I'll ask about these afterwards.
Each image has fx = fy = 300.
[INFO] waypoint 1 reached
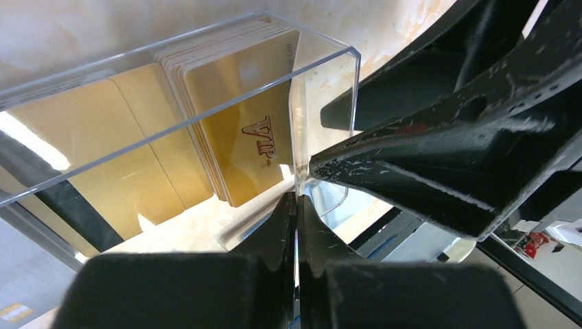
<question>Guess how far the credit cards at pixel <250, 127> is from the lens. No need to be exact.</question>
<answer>14cm.</answer>
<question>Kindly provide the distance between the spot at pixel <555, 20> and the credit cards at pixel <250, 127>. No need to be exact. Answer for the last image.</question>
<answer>11cm.</answer>
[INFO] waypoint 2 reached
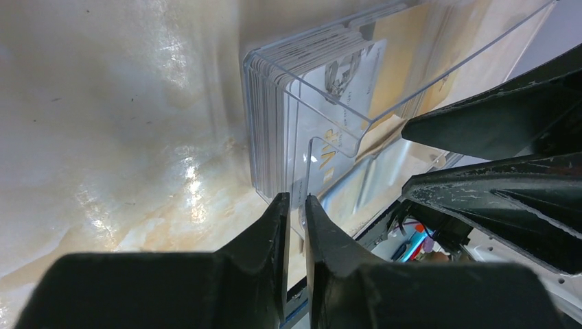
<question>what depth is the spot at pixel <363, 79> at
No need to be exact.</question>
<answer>14cm.</answer>
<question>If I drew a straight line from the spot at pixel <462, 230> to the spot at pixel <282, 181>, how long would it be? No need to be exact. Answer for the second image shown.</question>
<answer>51cm.</answer>
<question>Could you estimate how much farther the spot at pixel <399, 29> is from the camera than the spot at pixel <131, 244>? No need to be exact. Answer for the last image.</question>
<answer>4cm.</answer>
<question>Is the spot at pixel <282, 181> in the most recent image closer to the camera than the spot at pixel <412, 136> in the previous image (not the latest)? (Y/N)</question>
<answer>N.</answer>
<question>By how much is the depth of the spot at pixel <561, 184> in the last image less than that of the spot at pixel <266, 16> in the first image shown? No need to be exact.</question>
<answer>4cm.</answer>
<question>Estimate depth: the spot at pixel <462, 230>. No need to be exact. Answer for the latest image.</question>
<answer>54cm.</answer>
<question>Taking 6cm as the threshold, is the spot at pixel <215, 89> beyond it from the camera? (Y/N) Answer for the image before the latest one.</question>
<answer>Y.</answer>
